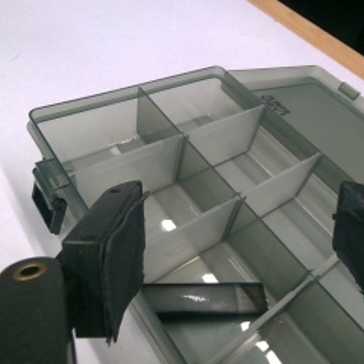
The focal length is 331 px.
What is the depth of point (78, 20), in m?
0.32
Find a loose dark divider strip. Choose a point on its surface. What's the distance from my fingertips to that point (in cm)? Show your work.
Where the fingertips would meet: at (237, 201), depth: about 11.2 cm
Loose dark divider strip: at (202, 298), depth: about 15.7 cm
Forward = object depth - fingertip depth = 15.7 - 11.2 = 4.5 cm
Right of the fingertips: about -1.3 cm
Down from the fingertips: about 4.9 cm
Distance = sqrt(forward^2 + right^2 + down^2) = sqrt(4.5^2 + (-1.3)^2 + 4.9^2) = 6.8 cm
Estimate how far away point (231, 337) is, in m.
0.15
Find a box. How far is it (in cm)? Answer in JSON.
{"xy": [195, 163], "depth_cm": 17.8}
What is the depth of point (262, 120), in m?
0.22
